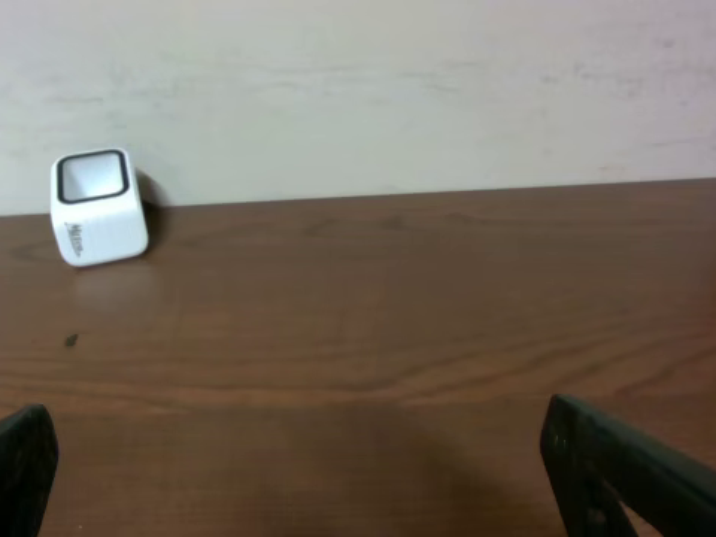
the small white scanner at (100, 228) approach depth from the jaw tips: 377 mm
sideways move to the small white scanner at (100, 228): 189 mm to the left
